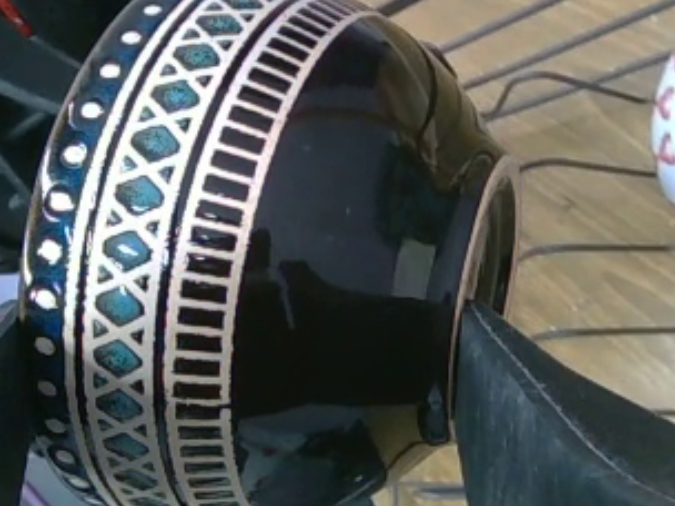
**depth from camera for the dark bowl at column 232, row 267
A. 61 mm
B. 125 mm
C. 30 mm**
B.

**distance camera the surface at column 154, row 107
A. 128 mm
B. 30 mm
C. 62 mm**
A.

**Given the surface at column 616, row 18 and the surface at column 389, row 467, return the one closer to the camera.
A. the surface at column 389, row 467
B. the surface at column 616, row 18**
A.

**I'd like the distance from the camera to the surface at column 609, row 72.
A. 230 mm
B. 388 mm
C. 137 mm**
B.

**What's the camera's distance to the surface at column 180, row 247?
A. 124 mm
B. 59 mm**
A.

